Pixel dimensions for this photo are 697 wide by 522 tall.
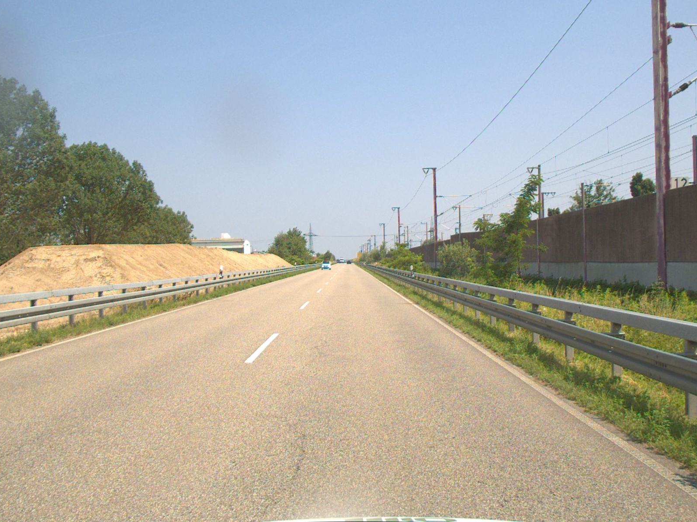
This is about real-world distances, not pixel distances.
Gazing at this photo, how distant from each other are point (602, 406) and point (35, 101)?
3945 cm

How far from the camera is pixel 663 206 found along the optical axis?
2255cm

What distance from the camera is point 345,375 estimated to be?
9.48 meters

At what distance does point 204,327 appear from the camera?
1626 cm

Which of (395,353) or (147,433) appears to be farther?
(395,353)

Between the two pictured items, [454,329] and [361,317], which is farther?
[361,317]

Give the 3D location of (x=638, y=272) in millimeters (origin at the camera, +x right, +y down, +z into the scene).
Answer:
(10299, 398, 24785)

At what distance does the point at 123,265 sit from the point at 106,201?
2933 cm

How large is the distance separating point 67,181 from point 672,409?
3944cm

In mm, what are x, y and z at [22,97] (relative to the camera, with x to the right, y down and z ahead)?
(-17185, -8251, 37406)

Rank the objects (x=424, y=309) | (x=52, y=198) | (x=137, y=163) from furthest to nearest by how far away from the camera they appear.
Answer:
(x=137, y=163)
(x=52, y=198)
(x=424, y=309)

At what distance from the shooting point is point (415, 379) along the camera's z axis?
904 centimetres

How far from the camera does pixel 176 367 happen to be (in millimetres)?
10122

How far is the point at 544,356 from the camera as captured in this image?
34.2 feet

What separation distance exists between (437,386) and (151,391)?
340 centimetres

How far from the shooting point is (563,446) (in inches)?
232

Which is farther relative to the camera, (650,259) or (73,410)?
(650,259)

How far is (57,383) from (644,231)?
20.8 m

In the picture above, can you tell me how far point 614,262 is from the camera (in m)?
27.0

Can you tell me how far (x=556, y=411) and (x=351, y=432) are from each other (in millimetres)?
2284

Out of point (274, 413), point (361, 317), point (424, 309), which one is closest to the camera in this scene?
point (274, 413)

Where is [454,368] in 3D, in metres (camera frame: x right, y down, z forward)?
(1.53, 1.48, 10.11)

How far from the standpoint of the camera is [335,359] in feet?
35.6
